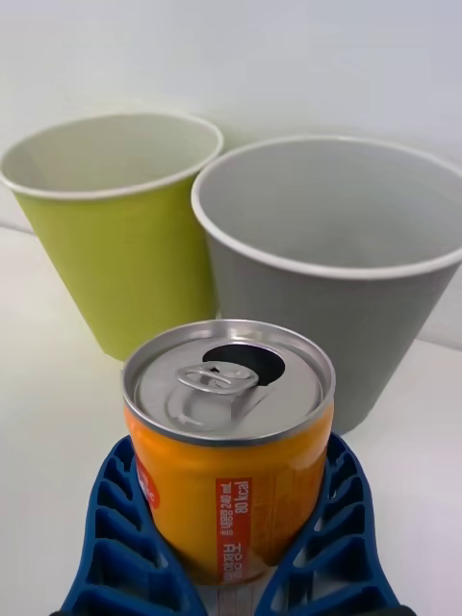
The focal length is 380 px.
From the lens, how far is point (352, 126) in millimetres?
331

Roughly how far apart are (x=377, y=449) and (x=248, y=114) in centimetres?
34.9

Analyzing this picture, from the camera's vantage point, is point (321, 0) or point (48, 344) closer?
point (321, 0)

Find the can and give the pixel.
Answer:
[229,444]

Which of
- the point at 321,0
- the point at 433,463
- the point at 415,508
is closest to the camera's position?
the point at 321,0

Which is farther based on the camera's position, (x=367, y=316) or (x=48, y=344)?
(x=48, y=344)

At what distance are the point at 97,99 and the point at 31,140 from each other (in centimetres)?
10.2

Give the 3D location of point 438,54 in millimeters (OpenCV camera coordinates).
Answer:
(155, -189, 275)

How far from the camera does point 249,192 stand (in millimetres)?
337

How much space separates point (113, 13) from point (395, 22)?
252 millimetres

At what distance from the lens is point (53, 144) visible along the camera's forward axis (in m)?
0.385

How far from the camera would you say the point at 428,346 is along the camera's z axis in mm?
455

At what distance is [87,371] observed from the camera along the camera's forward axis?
1.483ft

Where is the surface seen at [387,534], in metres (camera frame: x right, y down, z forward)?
(0.133, 0.186, 0.310)

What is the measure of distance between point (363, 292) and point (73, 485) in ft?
1.032

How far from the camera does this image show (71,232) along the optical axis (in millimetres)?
309

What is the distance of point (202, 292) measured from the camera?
1.361 feet

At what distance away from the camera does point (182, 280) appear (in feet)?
1.236
